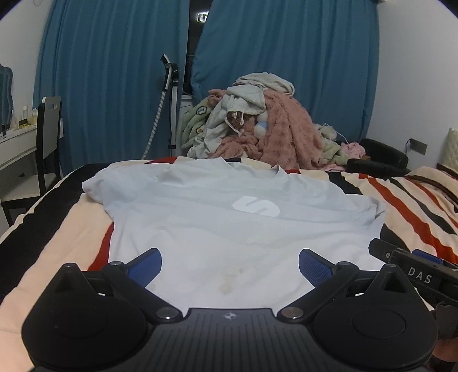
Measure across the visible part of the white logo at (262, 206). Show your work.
True size ≈ 10.1 cm
Opposite edges: (234, 201), (279, 209)
Size in pixels = √((279 − 234)² + (209 − 201)²) = 46 px
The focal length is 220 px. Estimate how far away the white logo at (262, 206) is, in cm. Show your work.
Depth = focal length × true size ÷ size in pixels = 220 × 10.1 ÷ 46 = 48.3 cm
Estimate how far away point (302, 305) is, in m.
0.06
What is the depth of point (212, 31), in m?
1.23
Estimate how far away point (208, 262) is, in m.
0.31
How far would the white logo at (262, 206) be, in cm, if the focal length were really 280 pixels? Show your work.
Depth = focal length × true size ÷ size in pixels = 280 × 10.1 ÷ 46 = 61.5 cm
